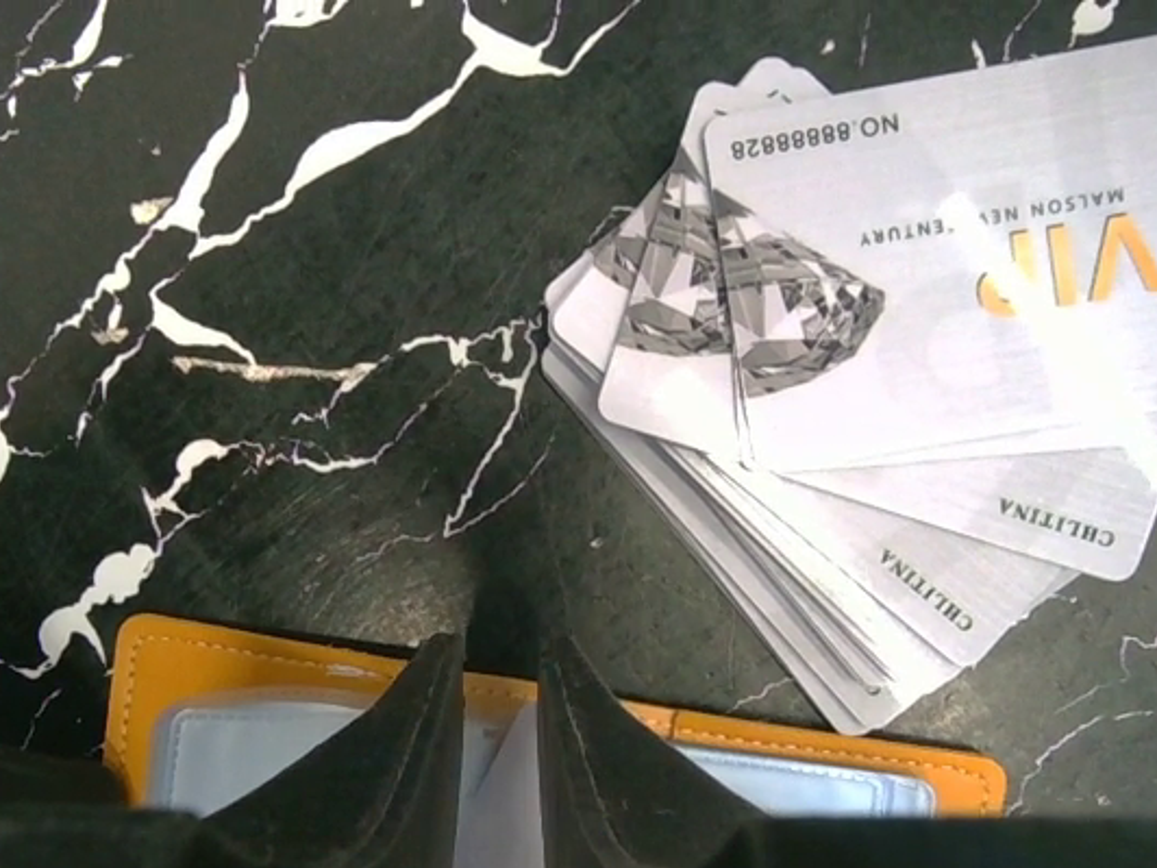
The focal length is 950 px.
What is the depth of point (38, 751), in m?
0.178
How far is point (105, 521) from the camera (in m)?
0.174
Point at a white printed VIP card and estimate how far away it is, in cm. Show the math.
Location: (1010, 270)
Opposite edges: (994, 68), (1059, 426)
Size in pixels = √((1059 − 994)² + (426 − 68)²) = 364 px
Physical size ≈ 5.4 cm
Distance = focal length × physical size ÷ size in pixels = 950 × 5.4 ÷ 364 = 14.1 cm
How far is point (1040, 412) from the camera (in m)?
0.140
